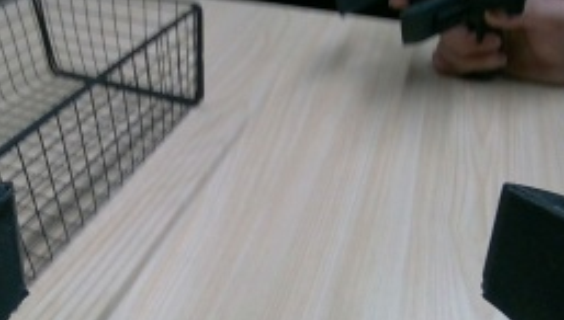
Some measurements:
Give the depth of the spot at <240, 246> relative to the camera. Say it as you would aloud. Twenty-five centimetres.
Farther one, the spot at <148, 145> or the spot at <220, 23>? The spot at <220, 23>.
From the camera's point of view, is the spot at <314, 33> more than 93 centimetres away? (yes/no) No.
How far from the camera would you say the spot at <242, 7> is? Say it as you would aloud. Fifty-four centimetres.
What's the depth of the spot at <382, 185> in this frame? Say it as you would aloud. Thirty centimetres.
How far away from the viewer does the spot at <435, 257> sit? Say it as you would aloud. Twenty-six centimetres.
